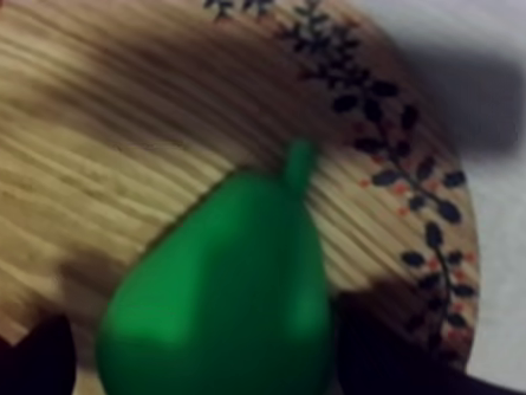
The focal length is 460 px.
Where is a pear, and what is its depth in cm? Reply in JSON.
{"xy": [220, 296], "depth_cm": 11.4}
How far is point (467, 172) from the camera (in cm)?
13.0
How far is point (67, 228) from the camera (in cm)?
17.5
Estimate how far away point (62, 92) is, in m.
0.16
